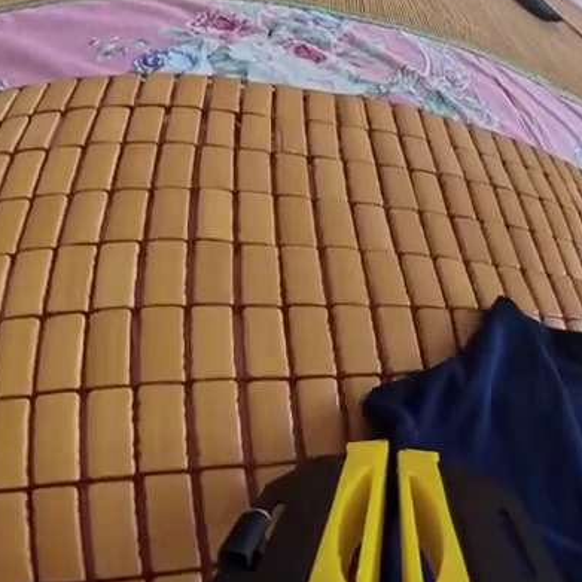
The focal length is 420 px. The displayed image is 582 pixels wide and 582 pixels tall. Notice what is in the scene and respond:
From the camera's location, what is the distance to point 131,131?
11.19 inches

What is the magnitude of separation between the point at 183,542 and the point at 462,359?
0.574ft

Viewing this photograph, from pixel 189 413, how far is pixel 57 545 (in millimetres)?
84

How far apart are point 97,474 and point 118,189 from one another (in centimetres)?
16.4

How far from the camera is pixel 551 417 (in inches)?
8.22

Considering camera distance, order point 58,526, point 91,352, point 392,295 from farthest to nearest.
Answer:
point 392,295 → point 91,352 → point 58,526

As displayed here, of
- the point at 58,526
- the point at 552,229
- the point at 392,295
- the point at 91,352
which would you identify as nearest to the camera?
the point at 58,526

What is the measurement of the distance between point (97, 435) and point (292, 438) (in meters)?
0.091

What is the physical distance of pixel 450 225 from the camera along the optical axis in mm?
293

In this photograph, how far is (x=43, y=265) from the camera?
0.219 m

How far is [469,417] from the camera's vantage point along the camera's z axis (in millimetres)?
201

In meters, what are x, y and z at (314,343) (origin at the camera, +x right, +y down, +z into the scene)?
(0.012, 0.027, 0.222)

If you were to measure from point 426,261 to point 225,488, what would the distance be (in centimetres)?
18.4

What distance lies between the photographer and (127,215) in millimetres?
246

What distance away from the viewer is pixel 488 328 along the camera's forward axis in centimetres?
23.6

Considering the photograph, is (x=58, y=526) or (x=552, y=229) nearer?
(x=58, y=526)

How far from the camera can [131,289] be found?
0.220 m

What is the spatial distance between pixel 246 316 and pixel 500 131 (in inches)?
12.93

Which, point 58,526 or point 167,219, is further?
point 167,219

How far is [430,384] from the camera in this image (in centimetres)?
20.6

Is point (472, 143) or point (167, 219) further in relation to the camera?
point (472, 143)

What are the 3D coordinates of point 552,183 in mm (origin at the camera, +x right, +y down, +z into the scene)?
(239, -121, 363)

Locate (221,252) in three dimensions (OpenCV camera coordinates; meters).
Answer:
(-0.039, -0.022, 0.243)
